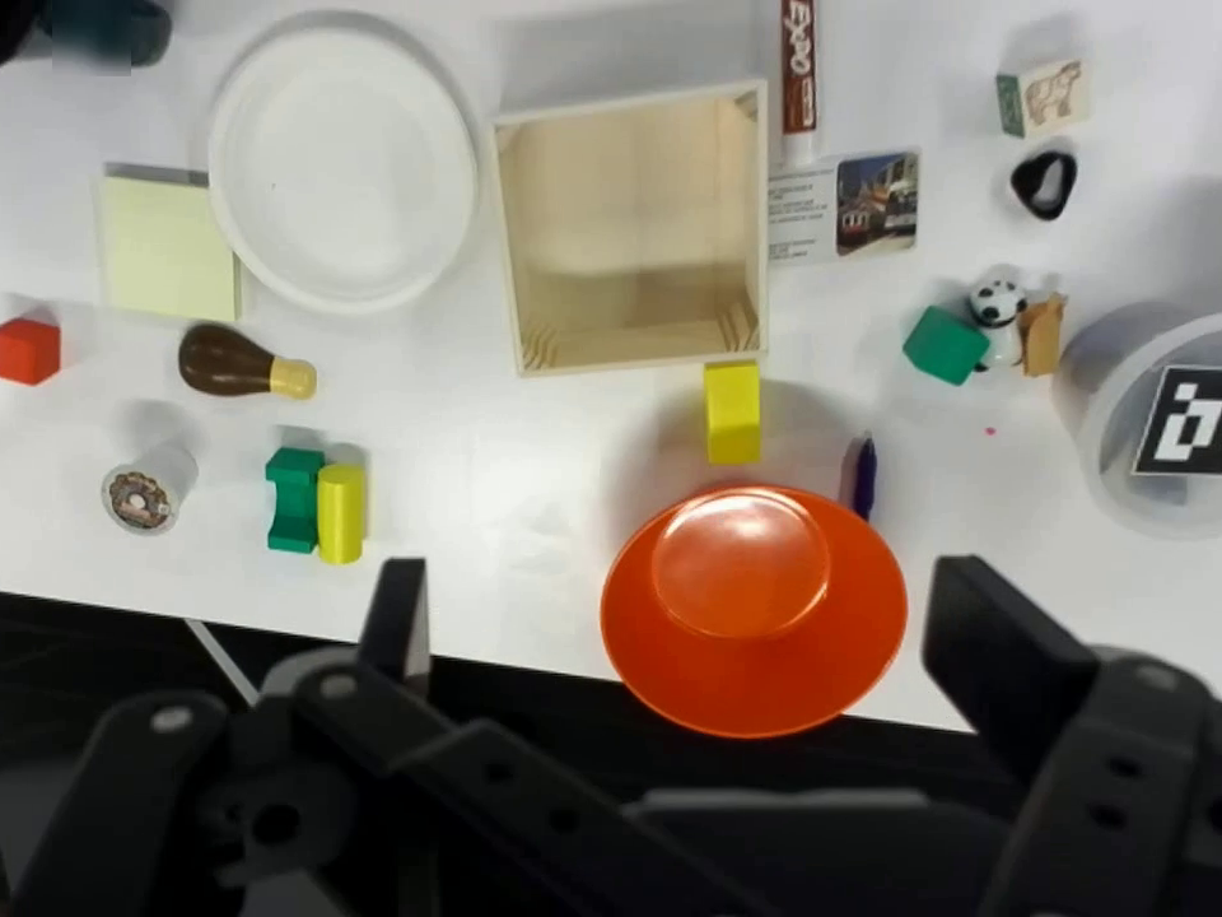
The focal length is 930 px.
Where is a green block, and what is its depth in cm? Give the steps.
Pixel: (943, 348)
Edge pixels: (913, 327), (975, 366)
Apparent size = √((975 - 913)² + (366 - 327)²) = 73 px
True size ≈ 3.8 cm
Distance from the camera = focal length · true size / apparent size = 930 · 3.8 / 73 = 48.4 cm
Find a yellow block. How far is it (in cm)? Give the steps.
Pixel: (339, 475)
Edge pixels: (341, 465), (341, 563)
Apparent size = 563 - 465 = 98 px
True size ≈ 6.7 cm
Distance from the camera = focal length · true size / apparent size = 930 · 6.7 / 98 = 63.6 cm
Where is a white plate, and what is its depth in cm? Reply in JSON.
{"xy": [344, 161], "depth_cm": 52.9}
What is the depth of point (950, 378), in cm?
51.7
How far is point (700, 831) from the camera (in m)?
0.091
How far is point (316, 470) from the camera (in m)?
0.609
